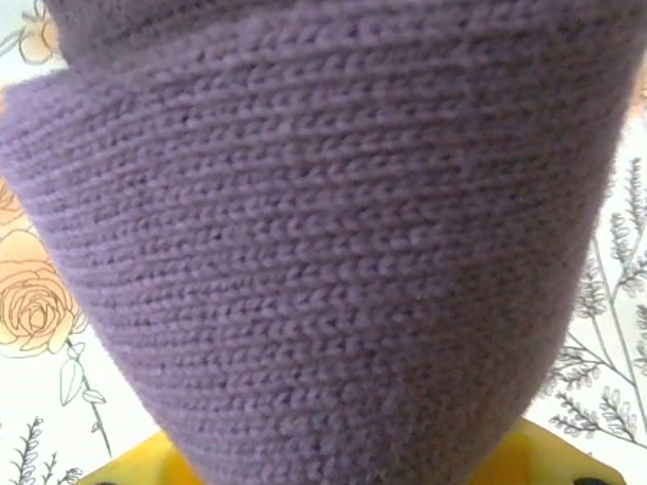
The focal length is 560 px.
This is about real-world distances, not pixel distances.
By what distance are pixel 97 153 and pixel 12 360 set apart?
134 mm

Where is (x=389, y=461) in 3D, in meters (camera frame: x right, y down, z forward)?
(0.005, 0.017, 0.046)

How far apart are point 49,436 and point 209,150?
0.14 metres

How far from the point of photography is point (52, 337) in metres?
0.16

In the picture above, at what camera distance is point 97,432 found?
156 millimetres

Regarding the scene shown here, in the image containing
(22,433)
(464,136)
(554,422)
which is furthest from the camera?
(554,422)

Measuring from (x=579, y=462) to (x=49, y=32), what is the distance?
171mm

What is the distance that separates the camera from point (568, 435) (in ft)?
0.58

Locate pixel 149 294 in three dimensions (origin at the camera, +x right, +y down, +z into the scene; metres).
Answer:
(-0.014, 0.004, 0.046)

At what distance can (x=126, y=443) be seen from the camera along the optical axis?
0.513 feet

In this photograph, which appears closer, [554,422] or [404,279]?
[404,279]

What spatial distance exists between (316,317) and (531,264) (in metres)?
0.02

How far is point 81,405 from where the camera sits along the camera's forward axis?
0.16 meters

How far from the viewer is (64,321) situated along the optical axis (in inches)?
6.17

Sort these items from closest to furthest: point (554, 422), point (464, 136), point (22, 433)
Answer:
point (464, 136) < point (22, 433) < point (554, 422)

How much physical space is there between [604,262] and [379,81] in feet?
0.57

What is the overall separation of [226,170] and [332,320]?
1.3cm

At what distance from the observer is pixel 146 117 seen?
1.59 inches

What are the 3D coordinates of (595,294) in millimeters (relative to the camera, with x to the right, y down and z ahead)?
(89, 17, 182)

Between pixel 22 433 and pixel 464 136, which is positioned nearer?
pixel 464 136

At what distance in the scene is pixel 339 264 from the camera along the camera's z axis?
0.04m

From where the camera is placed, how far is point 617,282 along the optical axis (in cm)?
18.4

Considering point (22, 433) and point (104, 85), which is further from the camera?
point (22, 433)
